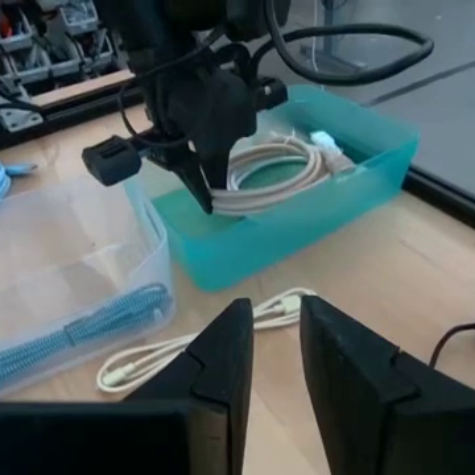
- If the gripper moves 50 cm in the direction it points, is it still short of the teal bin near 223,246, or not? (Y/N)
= N
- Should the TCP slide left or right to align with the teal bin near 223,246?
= left
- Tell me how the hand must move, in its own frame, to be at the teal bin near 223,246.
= 1.8 cm to the left / 6.5 cm down / 21.5 cm forward
